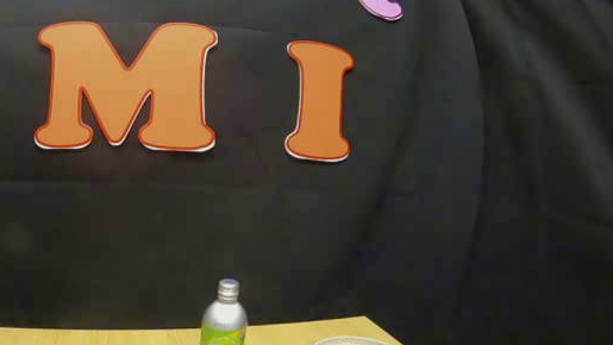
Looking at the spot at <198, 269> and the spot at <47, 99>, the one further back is the spot at <198, 269>.
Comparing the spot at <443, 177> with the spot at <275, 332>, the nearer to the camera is the spot at <275, 332>.
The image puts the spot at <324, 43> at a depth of 0.84m.
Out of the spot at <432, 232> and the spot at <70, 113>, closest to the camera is the spot at <70, 113>.
